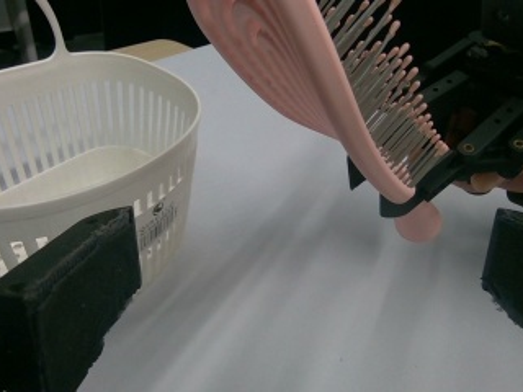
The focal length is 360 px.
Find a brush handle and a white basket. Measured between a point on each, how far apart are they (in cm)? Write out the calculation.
Brush handle: pixel (417, 224), depth: about 22.5 cm
White basket: pixel (66, 129), depth: about 23.9 cm
Gap in the image plane: about 24.0 cm
Depth gap = 23.9 - 22.5 = 1.4 cm
Distance = sqrt(gap in the image plane^2 + depth gap^2) = sqrt(24.0^2 + 1.4^2) = 24.0 cm
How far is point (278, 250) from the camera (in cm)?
27.1
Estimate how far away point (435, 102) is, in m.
0.195
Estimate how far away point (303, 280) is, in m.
0.255
